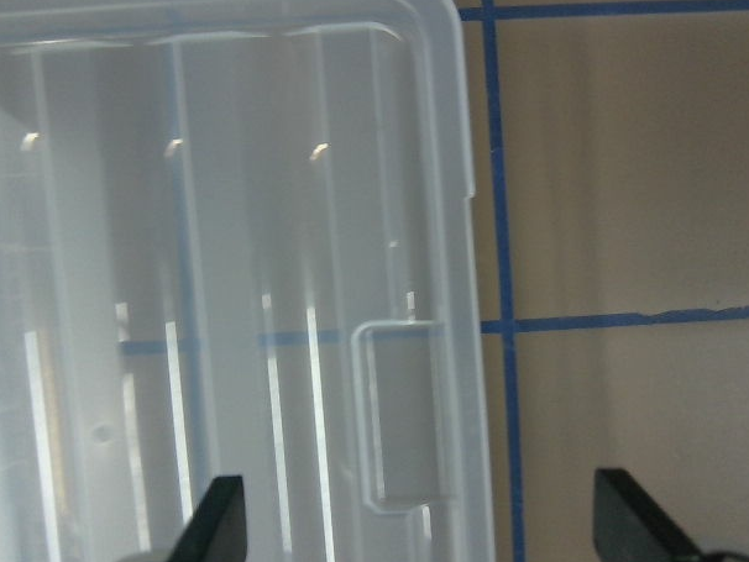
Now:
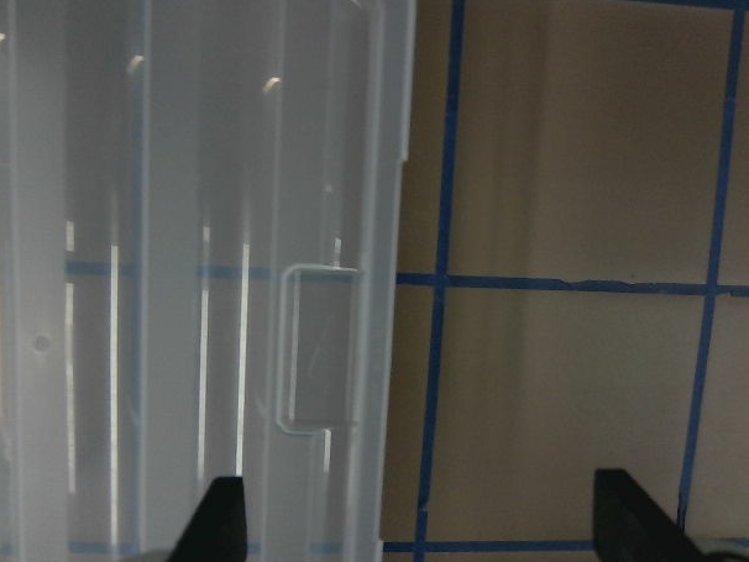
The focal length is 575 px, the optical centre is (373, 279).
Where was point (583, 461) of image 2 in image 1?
[693, 513]
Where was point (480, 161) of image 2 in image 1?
[535, 196]
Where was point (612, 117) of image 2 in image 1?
[671, 136]
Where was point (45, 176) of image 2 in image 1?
[90, 258]
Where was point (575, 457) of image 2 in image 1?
[680, 509]
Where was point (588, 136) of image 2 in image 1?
[648, 158]
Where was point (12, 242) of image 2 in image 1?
[61, 329]
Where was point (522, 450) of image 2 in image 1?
hidden
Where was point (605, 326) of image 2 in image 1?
[694, 359]
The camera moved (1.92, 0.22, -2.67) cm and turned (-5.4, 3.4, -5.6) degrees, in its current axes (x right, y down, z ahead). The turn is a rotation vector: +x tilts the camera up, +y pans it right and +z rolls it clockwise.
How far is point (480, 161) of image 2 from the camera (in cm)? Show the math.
Same point in image 1: (535, 196)
Lens distortion: small
Corrected for the turn = (535, 196) rotated by (5.4, -3.4, 5.6) degrees = (511, 156)
Shift in x = 511 − 480 = 31 px
Pixels from centre = 511 − 373 = 138 px
Depth = (focal length × move right − pixels from centre × move ahead) / shift = (575 × 1.92 − 138 × (-2.67)) / 31 = (1104 − (-368.46)) / 31 = 1472.46 / 31 = 47.5 cm
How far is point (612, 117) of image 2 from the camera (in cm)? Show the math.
Same point in image 1: (671, 136)
Lens distortion: small
Corrected for the turn = (671, 136) rotated by (5.4, -3.4, 5.6) degrees = (651, 111)
Shift in x = 651 − 612 = 39 px
Pixels from centre = 651 − 373 = 278 px
Depth = (focal length × move right − pixels from centre × move ahead) / shift = (575 × 1.92 − 278 × (-2.67)) / 39 = (1104 − (-742.26)) / 39 = 1846.26 / 39 = 47.3 cm
